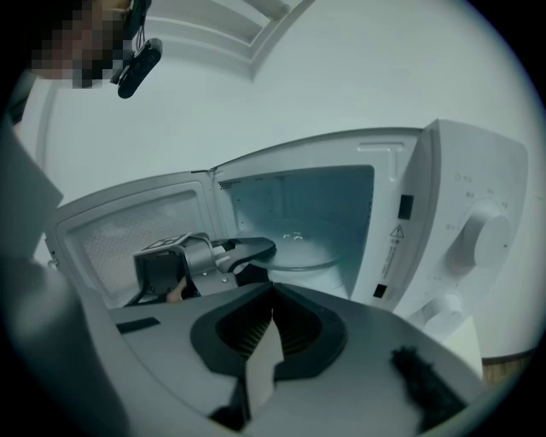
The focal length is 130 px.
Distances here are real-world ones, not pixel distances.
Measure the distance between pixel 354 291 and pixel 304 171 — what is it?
16.6 centimetres

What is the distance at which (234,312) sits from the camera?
0.061 meters

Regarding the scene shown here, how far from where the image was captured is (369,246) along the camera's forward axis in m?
0.116

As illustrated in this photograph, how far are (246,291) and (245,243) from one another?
3.93 inches

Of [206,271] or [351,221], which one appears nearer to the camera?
[206,271]

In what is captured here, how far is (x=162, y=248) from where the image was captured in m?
0.117

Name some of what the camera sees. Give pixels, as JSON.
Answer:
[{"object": "plate", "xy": [305, 253]}]

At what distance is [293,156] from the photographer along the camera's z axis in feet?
0.455

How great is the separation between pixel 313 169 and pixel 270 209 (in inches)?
12.44

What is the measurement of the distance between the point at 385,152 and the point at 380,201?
44mm

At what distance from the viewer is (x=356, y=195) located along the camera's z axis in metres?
0.311

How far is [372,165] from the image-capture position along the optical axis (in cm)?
9.3

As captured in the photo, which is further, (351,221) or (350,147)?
(351,221)

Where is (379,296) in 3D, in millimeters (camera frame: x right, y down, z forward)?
(128, 95, 117)

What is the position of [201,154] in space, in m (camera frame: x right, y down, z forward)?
(-0.283, -0.251, 0.430)

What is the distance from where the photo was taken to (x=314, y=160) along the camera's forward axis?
125 mm

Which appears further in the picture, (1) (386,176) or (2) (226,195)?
(2) (226,195)

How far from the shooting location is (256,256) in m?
0.172
